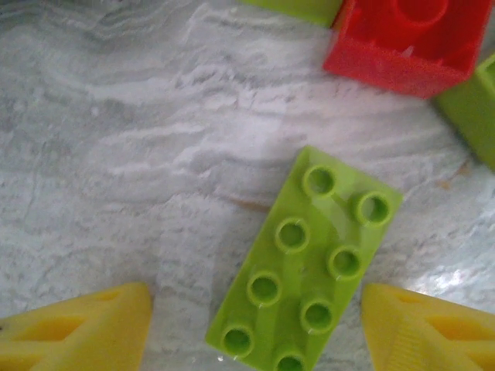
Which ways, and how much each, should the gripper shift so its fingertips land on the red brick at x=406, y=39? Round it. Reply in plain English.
You'd move 4 centimetres to the right, 7 centimetres up and 1 centimetre forward.
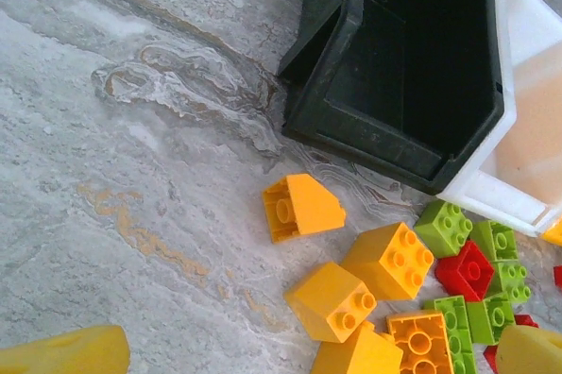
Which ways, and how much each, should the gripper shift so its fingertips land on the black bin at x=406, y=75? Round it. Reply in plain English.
You'd move 8 centimetres to the right, 4 centimetres up and 25 centimetres forward.
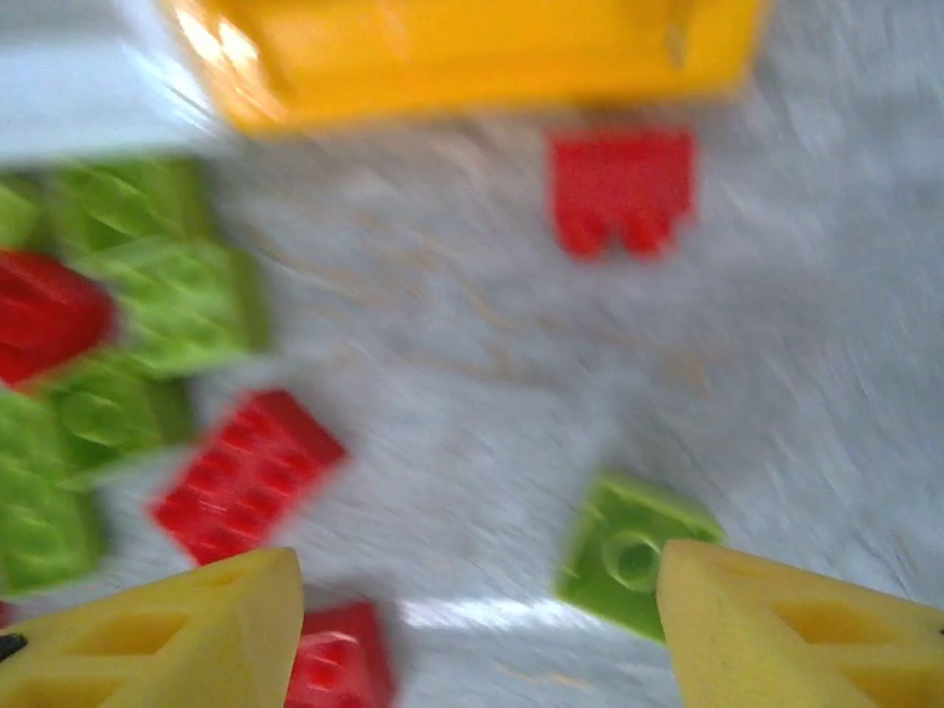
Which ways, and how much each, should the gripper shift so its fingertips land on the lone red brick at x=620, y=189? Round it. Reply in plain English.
You'd move 3 centimetres to the right, 5 centimetres up and 6 centimetres forward.
